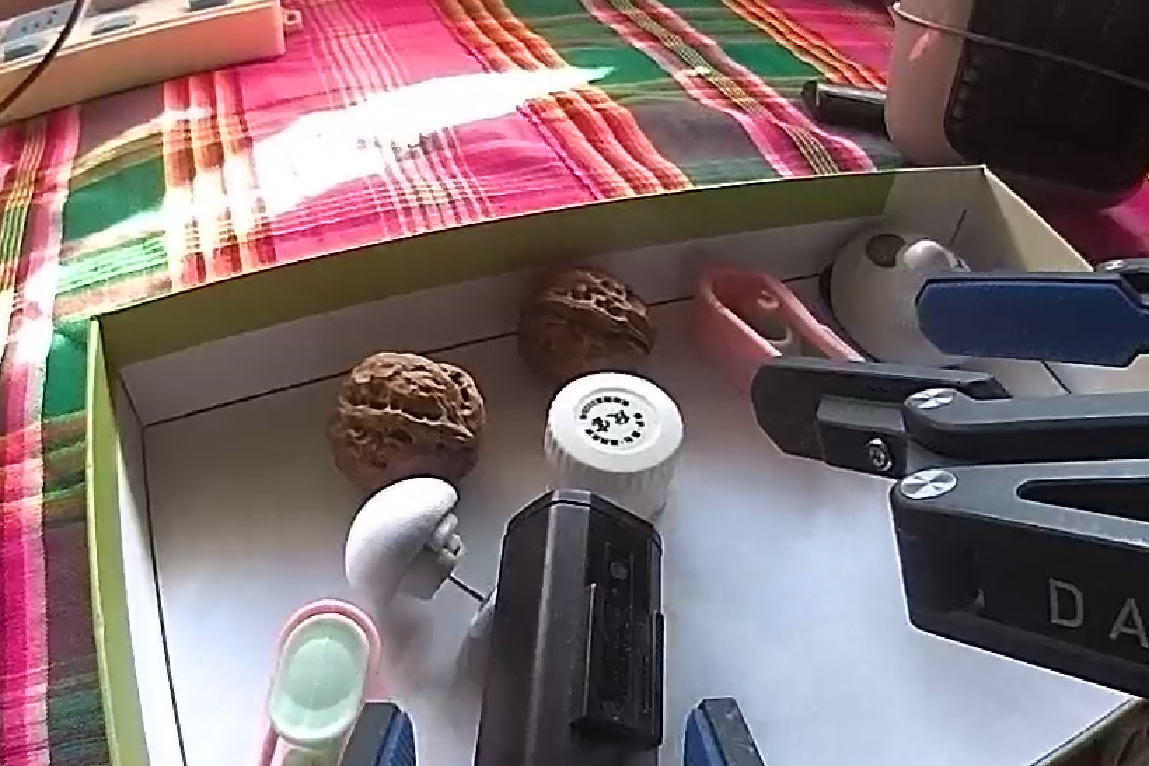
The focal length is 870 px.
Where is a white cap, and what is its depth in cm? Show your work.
Position in the image: (613, 432)
Endpoints: (546, 415), (676, 459)
Apparent size = sqrt((676 - 546)**2 + (459 - 415)**2) = 137 px
Physical size ~ 2.6 cm
Distance = focal length * physical size / apparent size = 870 * 2.6 / 137 = 16.5 cm
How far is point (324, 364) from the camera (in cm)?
19.1
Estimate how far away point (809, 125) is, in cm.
29.5
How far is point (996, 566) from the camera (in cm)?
8.3
